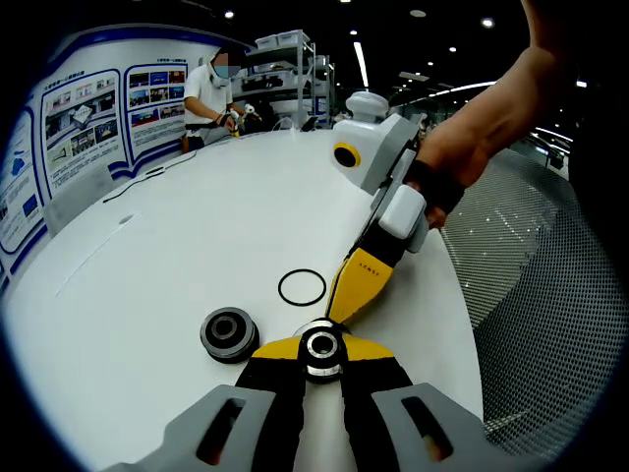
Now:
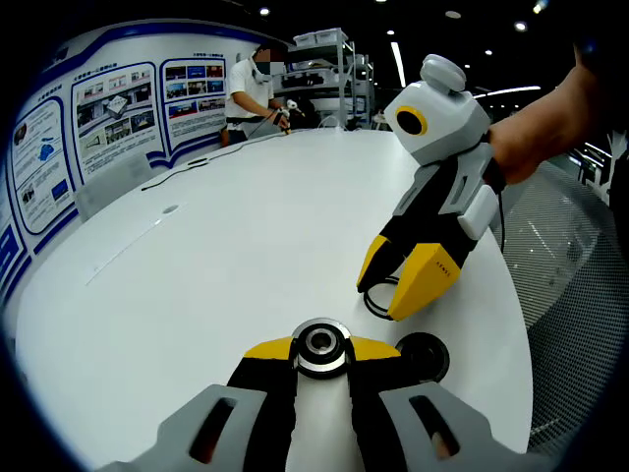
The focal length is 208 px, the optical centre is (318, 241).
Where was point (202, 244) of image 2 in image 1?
[148, 249]
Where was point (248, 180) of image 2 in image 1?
[196, 186]
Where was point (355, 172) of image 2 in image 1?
[297, 171]
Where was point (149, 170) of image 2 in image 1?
[111, 182]
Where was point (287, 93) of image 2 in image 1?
[246, 97]
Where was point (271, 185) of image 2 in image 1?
[215, 190]
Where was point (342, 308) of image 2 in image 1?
[256, 299]
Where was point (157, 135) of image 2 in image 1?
[120, 144]
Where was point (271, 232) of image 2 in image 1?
[206, 234]
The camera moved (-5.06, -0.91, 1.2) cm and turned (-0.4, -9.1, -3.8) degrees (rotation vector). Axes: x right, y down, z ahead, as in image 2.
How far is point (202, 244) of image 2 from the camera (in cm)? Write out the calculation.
Match in image 1: (148, 249)
Lens distortion: too large to triangulate
Depth ≈ 25.4 cm
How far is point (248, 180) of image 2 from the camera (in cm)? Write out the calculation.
Match in image 1: (196, 186)
Lens distortion: too large to triangulate
Depth ≈ 46.8 cm
